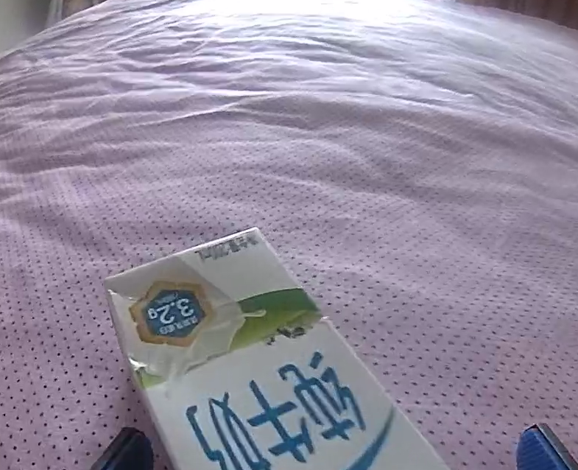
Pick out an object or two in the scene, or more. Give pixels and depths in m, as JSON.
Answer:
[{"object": "white-and-blue cardboard milk carton", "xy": [292, 439], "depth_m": 0.091}, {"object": "pink dotted bedspread", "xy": [554, 224], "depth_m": 0.228}]

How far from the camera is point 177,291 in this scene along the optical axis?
0.125m

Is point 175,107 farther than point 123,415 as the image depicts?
Yes

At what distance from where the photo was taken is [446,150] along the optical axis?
0.285m

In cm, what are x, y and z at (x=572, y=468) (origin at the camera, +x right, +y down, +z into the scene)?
(6.1, 4.9, 7.4)

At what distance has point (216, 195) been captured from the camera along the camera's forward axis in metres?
0.232

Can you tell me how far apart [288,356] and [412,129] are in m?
0.238

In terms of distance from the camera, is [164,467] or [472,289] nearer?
[164,467]

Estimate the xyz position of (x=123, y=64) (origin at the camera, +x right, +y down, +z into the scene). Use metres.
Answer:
(-0.181, -0.189, 0.448)

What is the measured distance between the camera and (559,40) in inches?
30.68

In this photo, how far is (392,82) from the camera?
0.385 m

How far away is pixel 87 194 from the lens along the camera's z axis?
0.797ft

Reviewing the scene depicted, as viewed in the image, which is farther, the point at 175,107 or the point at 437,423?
the point at 175,107

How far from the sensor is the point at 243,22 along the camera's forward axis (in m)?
0.580

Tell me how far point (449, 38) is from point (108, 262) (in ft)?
1.850

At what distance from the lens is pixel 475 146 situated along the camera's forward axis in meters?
0.294

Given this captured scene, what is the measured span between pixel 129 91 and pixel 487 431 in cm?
37.4

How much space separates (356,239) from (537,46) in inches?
26.85
